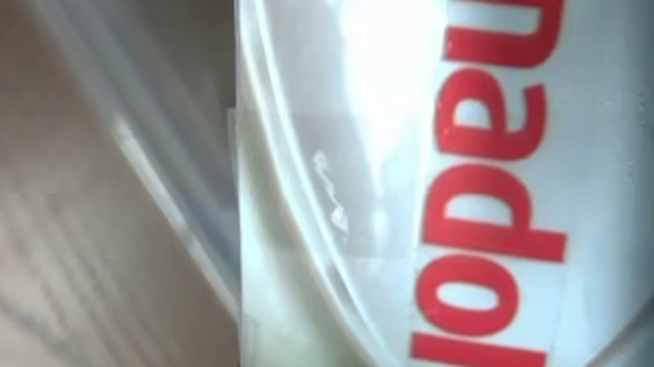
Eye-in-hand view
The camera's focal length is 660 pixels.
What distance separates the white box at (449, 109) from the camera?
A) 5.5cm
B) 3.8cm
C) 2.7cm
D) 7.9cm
A)
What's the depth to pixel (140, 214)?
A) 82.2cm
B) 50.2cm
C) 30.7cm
C)
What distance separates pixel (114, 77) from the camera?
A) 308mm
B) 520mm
A)
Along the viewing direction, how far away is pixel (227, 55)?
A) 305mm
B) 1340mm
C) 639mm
A)
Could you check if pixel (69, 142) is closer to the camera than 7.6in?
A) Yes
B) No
B)
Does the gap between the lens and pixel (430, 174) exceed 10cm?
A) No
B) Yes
A)
